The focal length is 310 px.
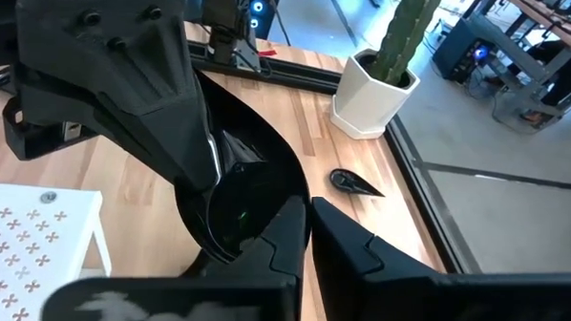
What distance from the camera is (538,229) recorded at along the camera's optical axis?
2104 millimetres

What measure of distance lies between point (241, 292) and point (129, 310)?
0.01 meters

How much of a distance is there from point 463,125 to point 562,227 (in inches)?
41.72

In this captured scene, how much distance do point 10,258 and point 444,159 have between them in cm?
254.2

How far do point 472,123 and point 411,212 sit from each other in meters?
2.80

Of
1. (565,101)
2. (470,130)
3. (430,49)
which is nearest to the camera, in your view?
(470,130)

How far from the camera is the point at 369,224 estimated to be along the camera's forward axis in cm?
50.6

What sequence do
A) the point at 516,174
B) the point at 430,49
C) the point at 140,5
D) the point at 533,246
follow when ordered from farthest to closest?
1. the point at 430,49
2. the point at 516,174
3. the point at 533,246
4. the point at 140,5

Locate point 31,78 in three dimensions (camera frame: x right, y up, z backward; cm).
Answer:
(-9.8, 3.1, -11.8)

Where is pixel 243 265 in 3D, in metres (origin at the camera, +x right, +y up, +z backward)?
(-0.008, -0.020, -0.061)

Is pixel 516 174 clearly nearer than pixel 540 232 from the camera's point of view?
No

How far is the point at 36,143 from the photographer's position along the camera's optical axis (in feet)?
0.54

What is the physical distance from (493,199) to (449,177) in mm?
344

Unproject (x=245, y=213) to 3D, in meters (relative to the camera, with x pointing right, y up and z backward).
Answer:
(-0.017, -0.023, -0.134)

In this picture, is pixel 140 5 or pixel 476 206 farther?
pixel 476 206

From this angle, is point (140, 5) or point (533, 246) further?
point (533, 246)

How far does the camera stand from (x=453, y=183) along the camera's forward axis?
215.0 centimetres

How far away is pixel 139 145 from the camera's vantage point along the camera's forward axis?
0.400ft

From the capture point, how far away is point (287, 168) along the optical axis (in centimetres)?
13.5

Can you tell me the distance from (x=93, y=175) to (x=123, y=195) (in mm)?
51

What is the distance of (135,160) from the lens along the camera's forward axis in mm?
445

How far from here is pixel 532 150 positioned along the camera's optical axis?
2.88 meters

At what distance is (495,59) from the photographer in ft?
11.00
